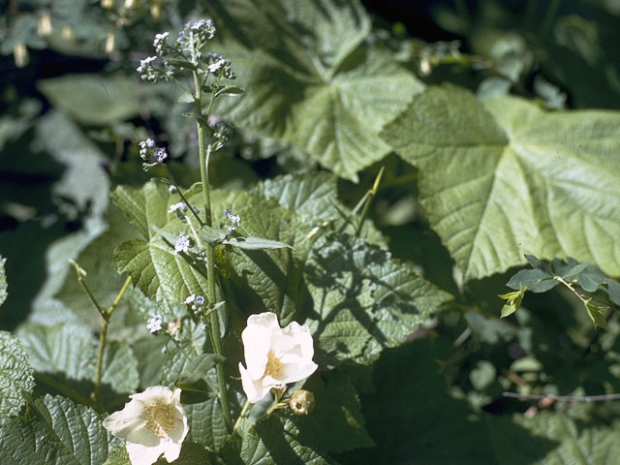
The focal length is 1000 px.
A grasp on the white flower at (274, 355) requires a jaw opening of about 1.8 inches.
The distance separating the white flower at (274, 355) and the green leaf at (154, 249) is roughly 4.1 inches.
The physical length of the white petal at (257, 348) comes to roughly 1.2 inches.
